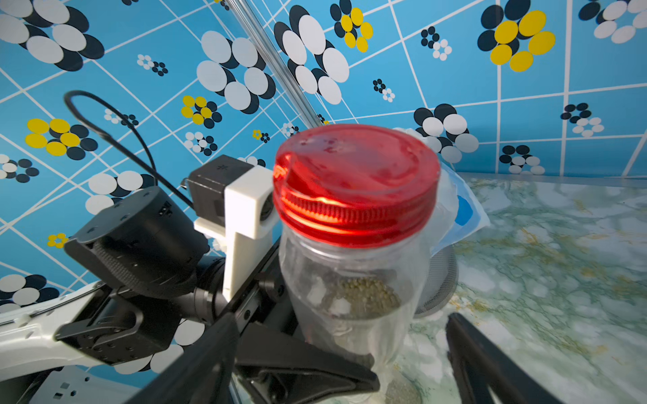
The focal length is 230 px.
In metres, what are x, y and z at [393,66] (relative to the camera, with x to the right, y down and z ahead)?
(0.137, -0.293, 0.540)

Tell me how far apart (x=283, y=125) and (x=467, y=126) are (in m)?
0.564

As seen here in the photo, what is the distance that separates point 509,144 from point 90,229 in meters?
0.683

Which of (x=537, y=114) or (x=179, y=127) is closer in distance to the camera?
(x=537, y=114)

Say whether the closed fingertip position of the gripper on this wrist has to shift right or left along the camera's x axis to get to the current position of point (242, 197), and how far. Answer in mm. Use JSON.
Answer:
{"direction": "left", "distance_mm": 50}

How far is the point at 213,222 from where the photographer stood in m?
0.137

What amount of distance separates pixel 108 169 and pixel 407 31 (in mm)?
745

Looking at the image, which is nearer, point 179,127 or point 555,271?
point 555,271

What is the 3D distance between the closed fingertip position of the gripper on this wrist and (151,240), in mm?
157

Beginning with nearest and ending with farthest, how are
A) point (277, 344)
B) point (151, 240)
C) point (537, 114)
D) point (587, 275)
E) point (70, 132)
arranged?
point (277, 344), point (151, 240), point (587, 275), point (537, 114), point (70, 132)

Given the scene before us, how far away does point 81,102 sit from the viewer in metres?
0.499

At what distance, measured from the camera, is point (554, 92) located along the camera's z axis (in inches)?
15.86

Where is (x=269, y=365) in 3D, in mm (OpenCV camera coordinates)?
(-36, 85, 122)

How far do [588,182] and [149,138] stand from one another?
990mm

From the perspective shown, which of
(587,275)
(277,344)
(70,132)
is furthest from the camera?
(70,132)

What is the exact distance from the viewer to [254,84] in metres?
0.715

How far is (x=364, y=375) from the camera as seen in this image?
0.401ft

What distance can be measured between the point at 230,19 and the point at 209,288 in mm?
747

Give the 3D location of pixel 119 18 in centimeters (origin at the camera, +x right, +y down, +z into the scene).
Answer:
(-50.0, -38.4, 51.7)

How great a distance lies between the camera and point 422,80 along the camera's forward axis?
527mm

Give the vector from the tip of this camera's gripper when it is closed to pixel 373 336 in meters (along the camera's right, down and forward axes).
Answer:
(0.016, 0.008, 0.007)

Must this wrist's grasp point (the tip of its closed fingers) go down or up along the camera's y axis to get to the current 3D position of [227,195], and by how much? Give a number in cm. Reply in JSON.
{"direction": "up", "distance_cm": 5.2}

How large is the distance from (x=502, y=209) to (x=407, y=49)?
385mm

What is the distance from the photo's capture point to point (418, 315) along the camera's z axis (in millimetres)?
425

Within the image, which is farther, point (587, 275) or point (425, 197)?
point (587, 275)

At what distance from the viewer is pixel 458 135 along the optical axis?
0.570 metres

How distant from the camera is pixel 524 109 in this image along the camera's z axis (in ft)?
1.473
